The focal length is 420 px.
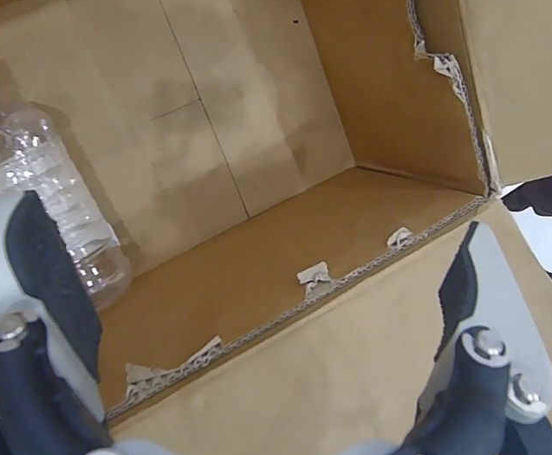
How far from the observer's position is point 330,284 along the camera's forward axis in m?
0.230

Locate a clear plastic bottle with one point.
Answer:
(18,170)

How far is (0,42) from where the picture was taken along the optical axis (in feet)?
0.881

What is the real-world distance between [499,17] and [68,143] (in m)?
0.293

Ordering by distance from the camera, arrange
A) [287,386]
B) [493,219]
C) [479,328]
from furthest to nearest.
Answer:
1. [493,219]
2. [287,386]
3. [479,328]

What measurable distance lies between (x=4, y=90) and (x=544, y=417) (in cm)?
33.8

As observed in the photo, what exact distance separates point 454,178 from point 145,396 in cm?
22.9

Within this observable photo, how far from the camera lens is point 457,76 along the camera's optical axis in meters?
0.231

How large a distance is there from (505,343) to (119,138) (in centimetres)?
29.6

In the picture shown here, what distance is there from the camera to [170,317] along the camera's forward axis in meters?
0.260

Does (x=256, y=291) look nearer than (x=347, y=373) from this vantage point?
No

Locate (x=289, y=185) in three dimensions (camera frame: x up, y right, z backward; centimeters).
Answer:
(3.8, 1.2, -37.3)

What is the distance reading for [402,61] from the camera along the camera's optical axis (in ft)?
0.862

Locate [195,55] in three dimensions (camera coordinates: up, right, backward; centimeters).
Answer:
(13.7, -6.4, -31.8)

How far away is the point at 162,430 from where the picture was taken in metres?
0.202

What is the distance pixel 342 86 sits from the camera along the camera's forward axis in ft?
1.135

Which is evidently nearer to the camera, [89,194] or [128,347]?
[128,347]

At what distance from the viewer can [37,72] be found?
0.282m
